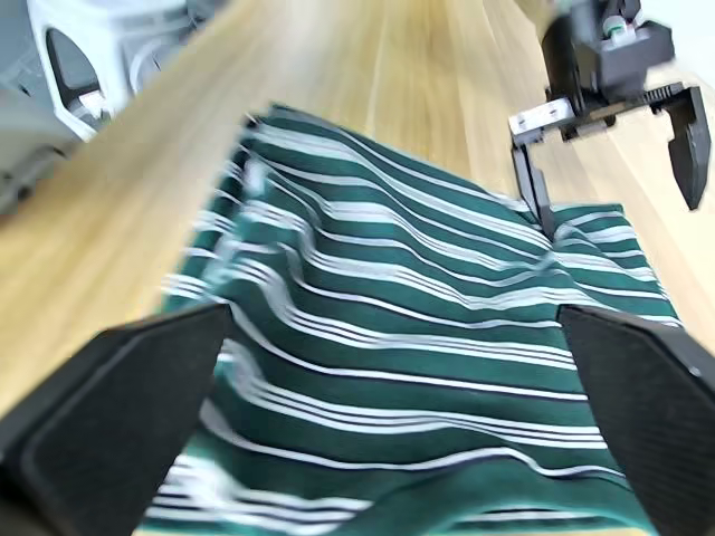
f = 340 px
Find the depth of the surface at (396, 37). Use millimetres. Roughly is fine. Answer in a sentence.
I'd estimate 428 mm.
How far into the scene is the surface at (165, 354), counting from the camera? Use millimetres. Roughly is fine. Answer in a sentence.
It's roughly 71 mm from the lens.
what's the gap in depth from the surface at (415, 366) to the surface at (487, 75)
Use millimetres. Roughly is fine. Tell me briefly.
Around 263 mm deeper.
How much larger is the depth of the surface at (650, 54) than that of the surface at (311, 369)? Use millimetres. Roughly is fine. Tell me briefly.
28 mm more distance.
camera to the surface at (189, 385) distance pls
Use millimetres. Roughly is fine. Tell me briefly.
Approximately 79 mm.
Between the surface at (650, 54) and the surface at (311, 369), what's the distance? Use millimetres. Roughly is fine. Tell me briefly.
About 262 mm.
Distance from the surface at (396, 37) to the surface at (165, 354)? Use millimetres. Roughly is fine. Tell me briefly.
About 493 mm, straight-line.
